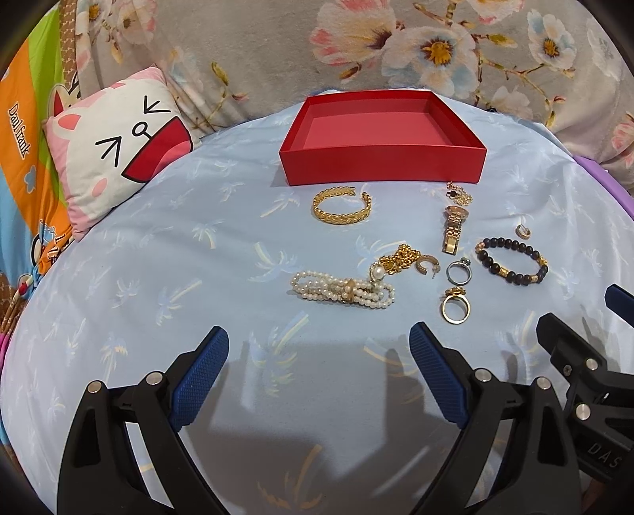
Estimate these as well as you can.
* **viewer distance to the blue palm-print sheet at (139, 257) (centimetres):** 23
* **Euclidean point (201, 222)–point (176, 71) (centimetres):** 51
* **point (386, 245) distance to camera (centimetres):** 19
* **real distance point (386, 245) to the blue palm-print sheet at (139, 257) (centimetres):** 27
